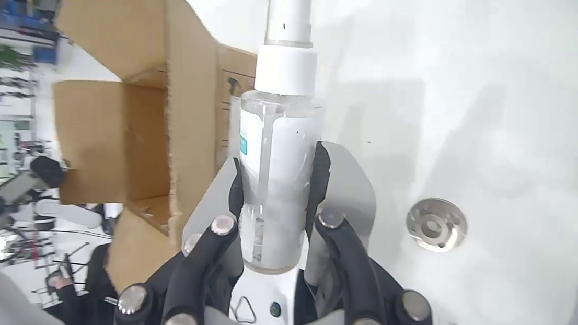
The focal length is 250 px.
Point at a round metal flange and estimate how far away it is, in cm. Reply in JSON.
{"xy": [434, 222], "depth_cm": 24.8}
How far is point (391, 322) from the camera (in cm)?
6.6
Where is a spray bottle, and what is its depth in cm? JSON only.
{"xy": [281, 115], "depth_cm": 10.2}
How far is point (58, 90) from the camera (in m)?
0.408
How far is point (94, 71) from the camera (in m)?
3.336
